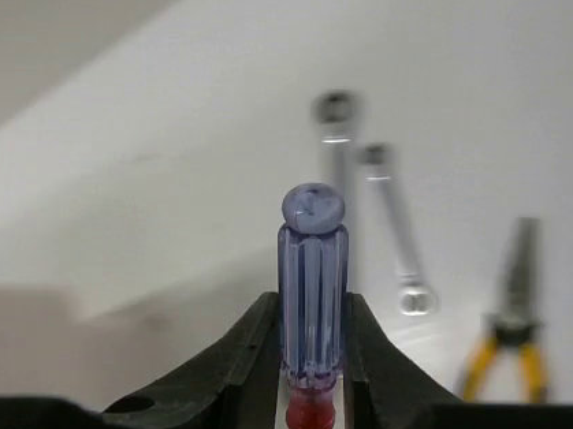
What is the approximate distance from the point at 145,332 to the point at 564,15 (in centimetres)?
43.2

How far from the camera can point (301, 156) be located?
1.438ft

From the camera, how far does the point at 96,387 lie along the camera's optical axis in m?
0.479

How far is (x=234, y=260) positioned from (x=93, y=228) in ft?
0.590

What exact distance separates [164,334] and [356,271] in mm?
201

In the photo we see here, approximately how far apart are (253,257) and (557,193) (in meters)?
0.241

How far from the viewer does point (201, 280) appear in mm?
481

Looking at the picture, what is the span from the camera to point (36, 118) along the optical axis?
0.624 metres

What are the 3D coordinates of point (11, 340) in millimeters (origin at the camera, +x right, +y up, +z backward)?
(-217, -101, -439)

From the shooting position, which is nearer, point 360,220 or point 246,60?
point 360,220

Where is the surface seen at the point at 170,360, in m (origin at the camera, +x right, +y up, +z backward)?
(-0.105, -0.132, -0.492)

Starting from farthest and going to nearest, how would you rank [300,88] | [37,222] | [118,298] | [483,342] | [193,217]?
1. [37,222]
2. [118,298]
3. [193,217]
4. [300,88]
5. [483,342]

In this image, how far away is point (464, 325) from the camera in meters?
0.358

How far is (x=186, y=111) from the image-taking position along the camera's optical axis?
50.7cm

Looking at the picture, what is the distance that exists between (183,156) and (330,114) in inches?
5.98

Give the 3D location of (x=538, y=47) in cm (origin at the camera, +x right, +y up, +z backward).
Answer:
(16.9, 11.3, -35.0)

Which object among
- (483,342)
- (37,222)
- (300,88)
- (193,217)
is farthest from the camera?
(37,222)

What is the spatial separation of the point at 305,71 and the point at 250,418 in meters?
0.405

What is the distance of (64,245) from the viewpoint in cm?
58.1

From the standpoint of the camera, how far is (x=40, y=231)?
60.4 centimetres

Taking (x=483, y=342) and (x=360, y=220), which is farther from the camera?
(x=360, y=220)

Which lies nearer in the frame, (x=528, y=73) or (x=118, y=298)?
(x=528, y=73)

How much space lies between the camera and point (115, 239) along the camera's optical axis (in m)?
0.542
